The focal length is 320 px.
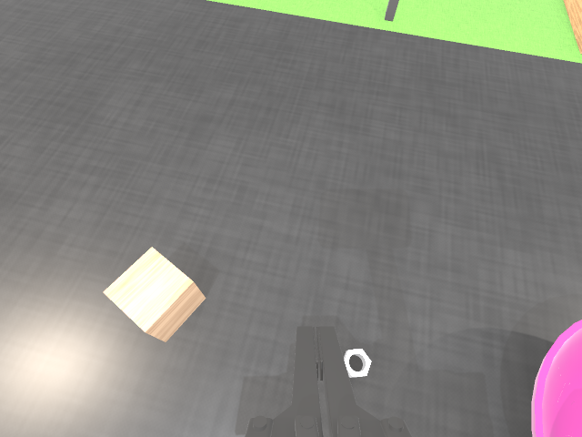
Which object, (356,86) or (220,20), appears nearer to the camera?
(356,86)

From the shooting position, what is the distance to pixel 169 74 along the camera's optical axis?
0.913 feet

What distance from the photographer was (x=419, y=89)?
0.912 feet

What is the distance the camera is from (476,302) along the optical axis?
0.189 meters

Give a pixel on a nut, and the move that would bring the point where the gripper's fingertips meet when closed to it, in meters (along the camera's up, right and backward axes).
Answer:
[364, 360], offset (-0.014, 0.026, -0.004)

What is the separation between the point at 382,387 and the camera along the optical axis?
167 millimetres

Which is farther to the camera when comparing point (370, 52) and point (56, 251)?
point (370, 52)

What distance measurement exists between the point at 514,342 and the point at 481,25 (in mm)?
1923

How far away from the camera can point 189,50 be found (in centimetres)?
29.5

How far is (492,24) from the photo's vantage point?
159.7cm

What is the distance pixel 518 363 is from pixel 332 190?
0.145 m

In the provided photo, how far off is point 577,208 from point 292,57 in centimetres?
25.2

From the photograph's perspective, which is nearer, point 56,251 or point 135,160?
point 56,251

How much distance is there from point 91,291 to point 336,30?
306 mm

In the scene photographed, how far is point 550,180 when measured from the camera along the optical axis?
0.770 ft

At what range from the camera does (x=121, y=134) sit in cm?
24.4

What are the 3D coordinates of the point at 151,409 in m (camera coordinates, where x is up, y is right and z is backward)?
(-0.094, -0.069, -0.159)

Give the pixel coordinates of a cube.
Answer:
[155, 295]

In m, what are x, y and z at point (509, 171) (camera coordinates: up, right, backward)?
(0.034, 0.161, -0.238)
